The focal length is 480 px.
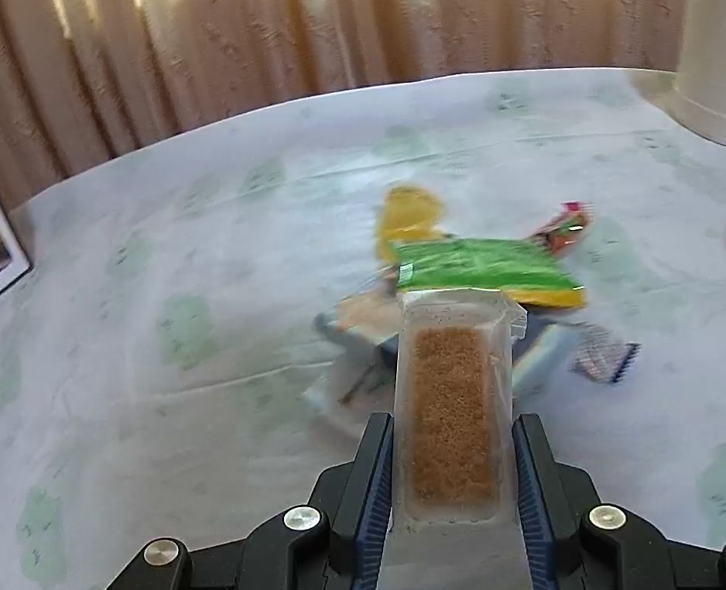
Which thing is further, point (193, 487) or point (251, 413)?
point (251, 413)

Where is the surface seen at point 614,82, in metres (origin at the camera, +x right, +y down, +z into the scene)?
(0.259, -0.233, 0.421)

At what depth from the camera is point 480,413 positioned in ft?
0.379

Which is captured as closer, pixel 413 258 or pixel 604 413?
pixel 604 413

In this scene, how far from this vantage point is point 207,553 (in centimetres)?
7.7

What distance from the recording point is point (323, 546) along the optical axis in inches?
3.02

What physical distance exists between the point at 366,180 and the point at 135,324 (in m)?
0.208

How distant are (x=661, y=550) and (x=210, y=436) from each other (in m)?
0.225

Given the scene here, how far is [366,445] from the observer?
10.5 centimetres

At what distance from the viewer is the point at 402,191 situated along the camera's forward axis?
29.5 centimetres

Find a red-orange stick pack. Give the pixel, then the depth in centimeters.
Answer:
(567, 229), 27.3 centimeters

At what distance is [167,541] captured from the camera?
0.073 meters

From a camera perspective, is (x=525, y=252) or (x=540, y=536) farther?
(x=525, y=252)

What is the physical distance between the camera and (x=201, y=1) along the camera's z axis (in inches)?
29.51

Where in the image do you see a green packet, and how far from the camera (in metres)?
(486, 268), 0.223 metres

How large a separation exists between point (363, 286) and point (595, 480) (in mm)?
173

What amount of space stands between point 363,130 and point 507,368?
0.352 m

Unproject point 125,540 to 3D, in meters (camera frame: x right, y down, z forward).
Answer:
(-0.130, 0.123, 0.202)

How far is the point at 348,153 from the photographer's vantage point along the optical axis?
40.7 cm

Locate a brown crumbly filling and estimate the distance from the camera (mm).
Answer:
(451, 399), 119 mm
